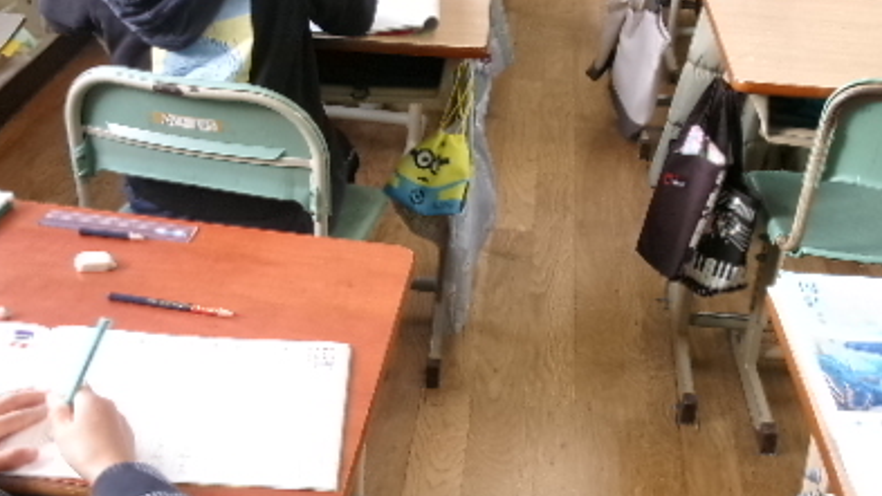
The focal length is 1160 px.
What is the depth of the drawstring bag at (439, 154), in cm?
166.4
